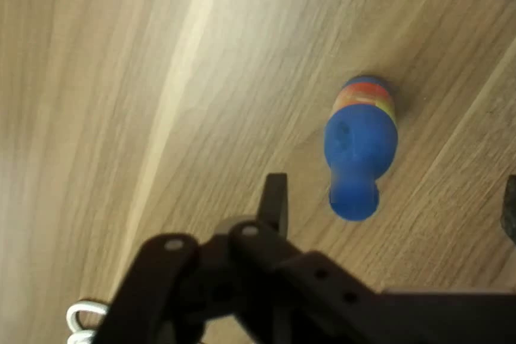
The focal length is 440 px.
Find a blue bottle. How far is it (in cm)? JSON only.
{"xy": [361, 135], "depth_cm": 17.6}
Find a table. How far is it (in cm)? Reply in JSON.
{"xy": [218, 93], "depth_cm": 26.3}
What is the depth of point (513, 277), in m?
0.28
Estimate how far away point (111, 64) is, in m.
0.27
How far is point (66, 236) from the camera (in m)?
0.33
